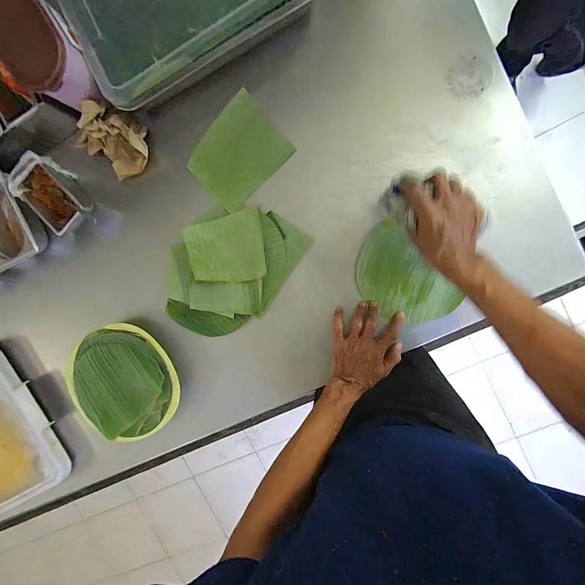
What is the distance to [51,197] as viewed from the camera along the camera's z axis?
22.39 inches

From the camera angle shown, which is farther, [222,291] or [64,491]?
[64,491]

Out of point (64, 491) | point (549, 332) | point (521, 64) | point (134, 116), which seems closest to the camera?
point (549, 332)

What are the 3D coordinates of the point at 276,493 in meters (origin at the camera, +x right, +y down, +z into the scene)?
(-0.021, 0.256, 0.368)

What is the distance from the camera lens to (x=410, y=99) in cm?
48.8

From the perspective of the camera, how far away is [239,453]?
64.95 inches

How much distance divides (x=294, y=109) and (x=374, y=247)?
0.281 m

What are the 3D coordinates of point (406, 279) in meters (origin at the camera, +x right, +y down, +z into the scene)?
(0.202, -0.024, 0.510)

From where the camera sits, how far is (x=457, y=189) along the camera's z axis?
0.385m

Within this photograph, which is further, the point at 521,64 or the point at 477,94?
the point at 521,64

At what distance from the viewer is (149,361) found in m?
0.577

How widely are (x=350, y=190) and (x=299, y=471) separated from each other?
45.2cm

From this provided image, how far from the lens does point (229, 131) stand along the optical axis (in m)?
0.524

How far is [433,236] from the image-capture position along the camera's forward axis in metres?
0.381

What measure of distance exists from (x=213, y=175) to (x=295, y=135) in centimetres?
16.5

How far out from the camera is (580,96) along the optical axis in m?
1.200

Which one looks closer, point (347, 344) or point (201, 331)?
point (347, 344)

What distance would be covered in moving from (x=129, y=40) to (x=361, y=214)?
1.593ft

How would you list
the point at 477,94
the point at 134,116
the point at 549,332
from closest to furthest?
the point at 549,332 → the point at 477,94 → the point at 134,116

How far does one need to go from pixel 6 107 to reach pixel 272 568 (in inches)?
32.71

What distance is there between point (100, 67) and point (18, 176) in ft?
0.806

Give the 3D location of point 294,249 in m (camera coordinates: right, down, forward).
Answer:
(0.004, -0.078, 0.532)

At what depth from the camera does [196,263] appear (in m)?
0.543
